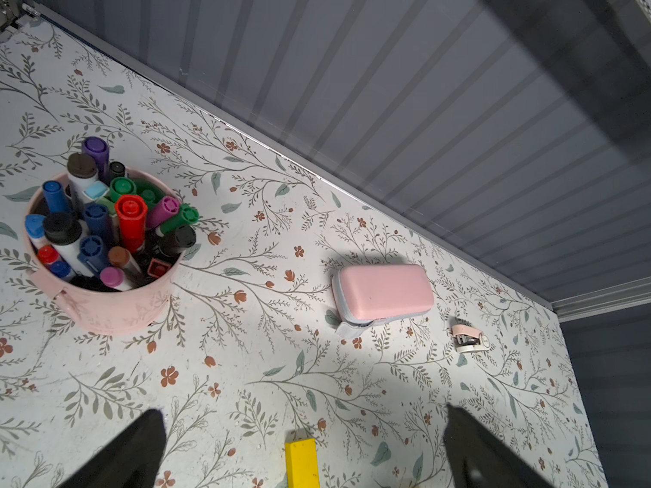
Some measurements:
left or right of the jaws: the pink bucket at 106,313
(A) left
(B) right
A
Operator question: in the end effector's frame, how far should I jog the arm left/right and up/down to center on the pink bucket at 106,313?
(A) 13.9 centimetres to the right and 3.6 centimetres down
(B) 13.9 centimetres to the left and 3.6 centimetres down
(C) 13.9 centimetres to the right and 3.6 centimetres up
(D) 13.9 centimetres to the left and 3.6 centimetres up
B
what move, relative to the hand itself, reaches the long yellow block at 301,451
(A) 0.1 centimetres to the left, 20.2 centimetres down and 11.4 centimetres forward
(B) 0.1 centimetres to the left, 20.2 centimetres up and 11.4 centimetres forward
A
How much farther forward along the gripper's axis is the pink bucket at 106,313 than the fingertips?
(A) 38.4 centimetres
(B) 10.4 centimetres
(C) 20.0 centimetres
B
